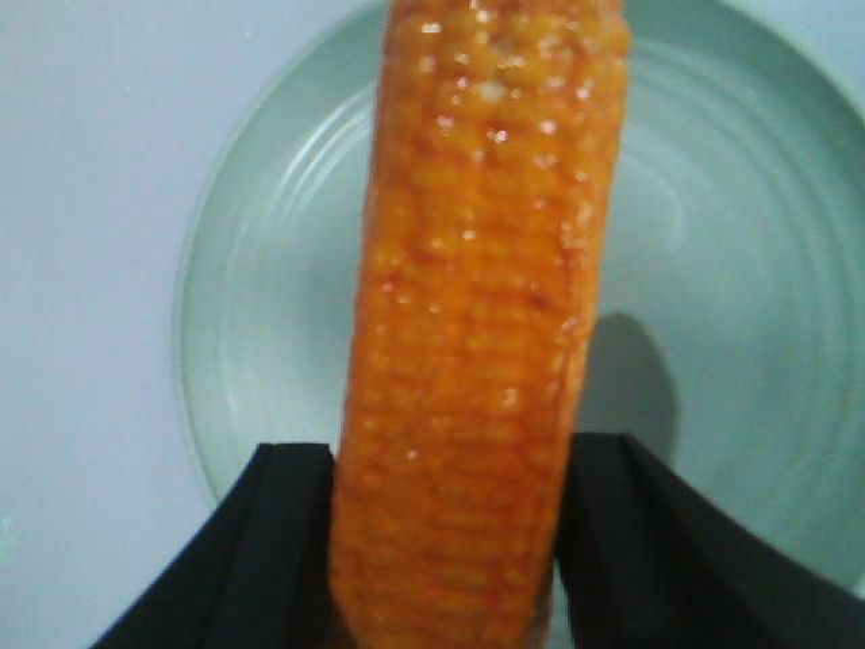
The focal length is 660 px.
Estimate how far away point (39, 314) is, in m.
0.26
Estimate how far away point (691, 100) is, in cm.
17.6
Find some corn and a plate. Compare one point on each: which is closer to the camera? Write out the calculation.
Corn: at (500, 115), depth ≈ 8.7 cm
Plate: at (727, 348), depth ≈ 17.3 cm
Compare the depths: 8.7 < 17.3
Closer: corn
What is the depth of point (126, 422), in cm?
24.1
